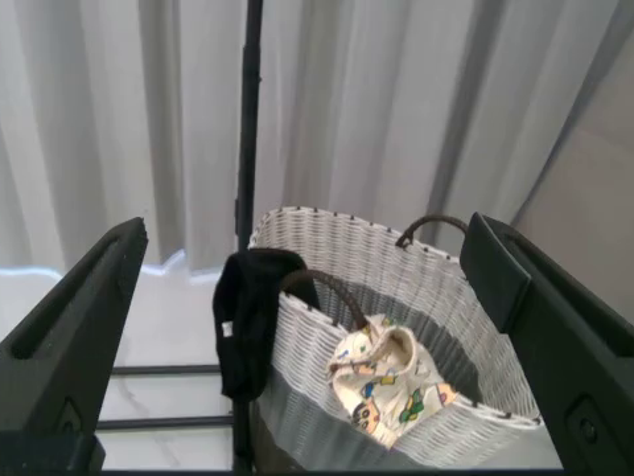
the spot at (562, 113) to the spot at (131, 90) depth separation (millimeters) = 303
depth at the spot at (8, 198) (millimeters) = 1125
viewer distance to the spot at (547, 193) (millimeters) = 1398
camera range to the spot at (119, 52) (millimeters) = 1000
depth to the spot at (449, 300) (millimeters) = 770
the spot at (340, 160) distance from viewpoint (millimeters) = 1250
